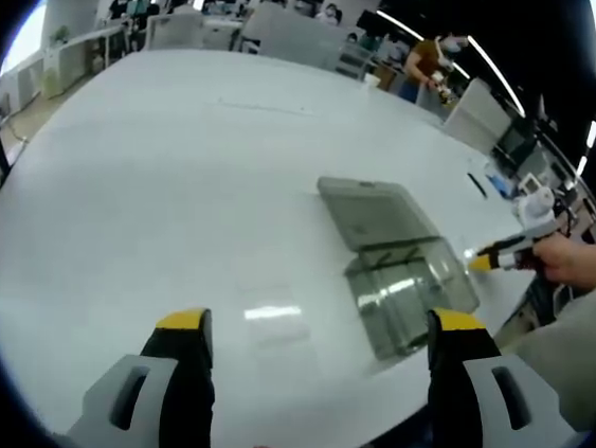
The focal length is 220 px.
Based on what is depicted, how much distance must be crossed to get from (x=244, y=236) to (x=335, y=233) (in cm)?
11.4

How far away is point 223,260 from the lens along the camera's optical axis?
0.719 ft

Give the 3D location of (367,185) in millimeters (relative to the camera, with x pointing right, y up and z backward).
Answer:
(105, 58, -326)

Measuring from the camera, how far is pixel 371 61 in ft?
7.574

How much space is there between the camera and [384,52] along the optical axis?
10.390ft

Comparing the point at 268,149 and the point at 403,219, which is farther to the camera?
the point at 268,149

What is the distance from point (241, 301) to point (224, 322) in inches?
1.06

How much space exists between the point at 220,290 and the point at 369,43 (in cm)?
413.8

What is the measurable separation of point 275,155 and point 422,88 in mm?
1435

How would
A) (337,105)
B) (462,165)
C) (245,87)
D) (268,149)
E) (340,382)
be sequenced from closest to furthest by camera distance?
(340,382) < (268,149) < (245,87) < (337,105) < (462,165)

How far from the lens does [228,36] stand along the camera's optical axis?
170.1 centimetres

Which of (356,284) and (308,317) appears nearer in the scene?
(308,317)

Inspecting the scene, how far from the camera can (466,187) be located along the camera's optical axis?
549 millimetres

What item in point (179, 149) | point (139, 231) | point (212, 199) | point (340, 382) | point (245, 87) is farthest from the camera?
point (245, 87)

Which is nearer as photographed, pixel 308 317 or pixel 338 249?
pixel 308 317

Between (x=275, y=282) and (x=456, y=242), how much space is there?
14.01 inches

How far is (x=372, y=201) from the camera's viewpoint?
31.8 centimetres

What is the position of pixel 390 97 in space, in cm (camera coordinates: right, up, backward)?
(46.8, 65.6, -96.7)

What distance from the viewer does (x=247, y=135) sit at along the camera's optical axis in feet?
1.196

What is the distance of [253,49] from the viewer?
1.330 meters

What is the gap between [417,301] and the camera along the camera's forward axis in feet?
0.819

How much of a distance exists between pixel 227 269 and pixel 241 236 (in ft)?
0.142

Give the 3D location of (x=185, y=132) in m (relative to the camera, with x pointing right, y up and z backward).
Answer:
(-0.193, 0.150, -0.324)
